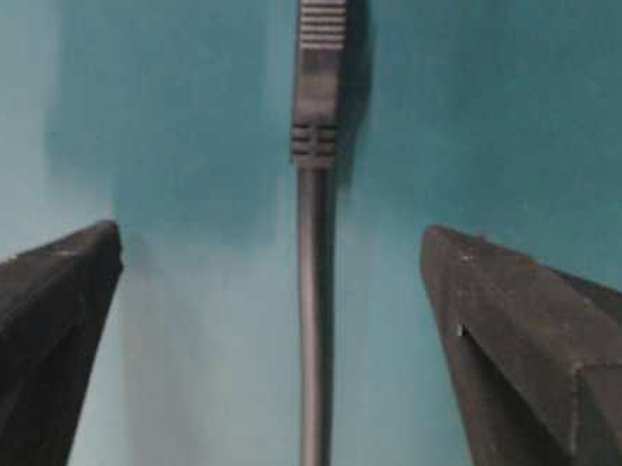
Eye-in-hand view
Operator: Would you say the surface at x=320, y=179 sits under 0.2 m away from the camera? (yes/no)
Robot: Yes
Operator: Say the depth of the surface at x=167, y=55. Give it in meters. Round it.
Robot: I'd estimate 0.16 m.
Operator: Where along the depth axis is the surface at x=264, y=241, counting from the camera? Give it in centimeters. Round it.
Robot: I'd estimate 17 cm.
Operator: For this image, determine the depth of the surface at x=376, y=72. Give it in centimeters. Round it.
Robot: 16 cm or so.
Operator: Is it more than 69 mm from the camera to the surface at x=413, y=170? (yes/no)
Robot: Yes
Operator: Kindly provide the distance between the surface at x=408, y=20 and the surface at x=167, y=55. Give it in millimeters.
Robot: I get 44 mm.
